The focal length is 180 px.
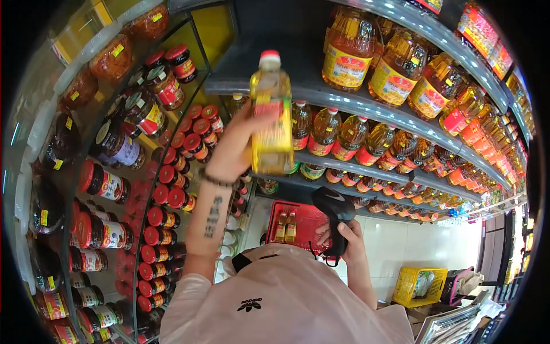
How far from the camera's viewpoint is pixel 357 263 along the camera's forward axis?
1.133 feet

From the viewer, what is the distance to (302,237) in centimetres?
130.7

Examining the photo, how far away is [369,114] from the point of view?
48.5 centimetres

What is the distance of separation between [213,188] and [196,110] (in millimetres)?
472

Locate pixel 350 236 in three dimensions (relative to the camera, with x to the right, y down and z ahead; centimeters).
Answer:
(16.2, 11.9, 32.9)

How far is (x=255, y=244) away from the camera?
168.6cm

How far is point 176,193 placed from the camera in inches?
19.58

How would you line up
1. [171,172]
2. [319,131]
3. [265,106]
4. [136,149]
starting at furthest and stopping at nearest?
[319,131] → [171,172] → [136,149] → [265,106]

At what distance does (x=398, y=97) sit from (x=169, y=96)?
22.46 inches

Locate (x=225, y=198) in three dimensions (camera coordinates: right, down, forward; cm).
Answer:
(-8.7, 3.7, 31.9)

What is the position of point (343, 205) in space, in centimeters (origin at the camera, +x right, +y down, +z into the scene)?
(14.4, 5.5, 33.6)

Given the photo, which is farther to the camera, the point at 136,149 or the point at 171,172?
the point at 171,172

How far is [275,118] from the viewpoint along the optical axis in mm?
239

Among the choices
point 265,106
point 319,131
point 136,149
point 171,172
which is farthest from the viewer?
point 319,131

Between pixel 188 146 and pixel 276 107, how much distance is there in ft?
1.469

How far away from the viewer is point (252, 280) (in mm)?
336

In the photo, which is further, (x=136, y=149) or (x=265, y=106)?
(x=136, y=149)

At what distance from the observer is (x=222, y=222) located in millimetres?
350

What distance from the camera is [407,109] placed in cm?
40.5

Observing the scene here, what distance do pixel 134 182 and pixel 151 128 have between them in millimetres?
339

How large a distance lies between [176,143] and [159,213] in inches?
10.00

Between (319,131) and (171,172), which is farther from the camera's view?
(319,131)

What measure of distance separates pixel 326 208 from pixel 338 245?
0.318 ft
